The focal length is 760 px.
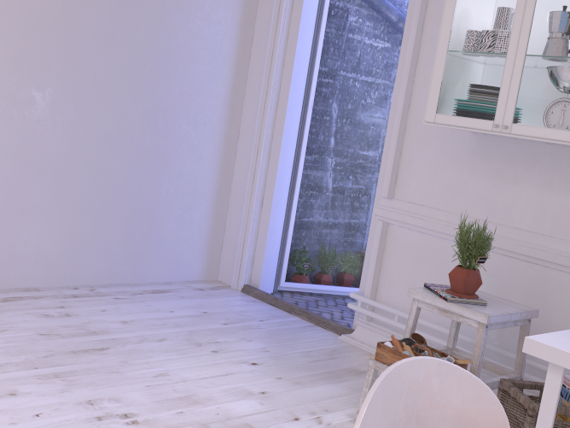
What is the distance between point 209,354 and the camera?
3.63 meters

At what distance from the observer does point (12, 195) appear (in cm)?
407

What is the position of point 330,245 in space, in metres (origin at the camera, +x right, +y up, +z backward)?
(0.31, -0.21, -5.12)

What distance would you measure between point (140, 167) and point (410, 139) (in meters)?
1.65

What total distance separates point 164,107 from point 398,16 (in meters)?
1.66

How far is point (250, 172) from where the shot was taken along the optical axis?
487 centimetres

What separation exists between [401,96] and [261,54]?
123cm

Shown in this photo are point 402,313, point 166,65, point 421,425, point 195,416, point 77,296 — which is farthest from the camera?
point 166,65

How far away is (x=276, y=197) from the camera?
15.9ft

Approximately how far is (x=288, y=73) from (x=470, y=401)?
12.1 ft

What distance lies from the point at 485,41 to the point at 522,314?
1156 mm

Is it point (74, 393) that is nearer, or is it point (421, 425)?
point (421, 425)

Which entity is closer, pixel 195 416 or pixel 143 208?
pixel 195 416

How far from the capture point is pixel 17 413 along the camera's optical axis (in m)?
2.68

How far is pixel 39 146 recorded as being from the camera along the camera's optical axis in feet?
13.5

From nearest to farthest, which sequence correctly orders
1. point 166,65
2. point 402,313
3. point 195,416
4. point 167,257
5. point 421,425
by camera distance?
point 421,425 → point 195,416 → point 402,313 → point 166,65 → point 167,257

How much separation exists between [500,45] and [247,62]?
2.15 metres

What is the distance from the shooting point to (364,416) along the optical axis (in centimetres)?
107

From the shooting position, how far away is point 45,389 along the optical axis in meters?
2.92

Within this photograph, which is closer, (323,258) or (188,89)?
(188,89)

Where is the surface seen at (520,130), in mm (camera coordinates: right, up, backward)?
(955, 340, -3090)

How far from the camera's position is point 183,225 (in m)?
4.88

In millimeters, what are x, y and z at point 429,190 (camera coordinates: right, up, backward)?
(741, 123, -3893)
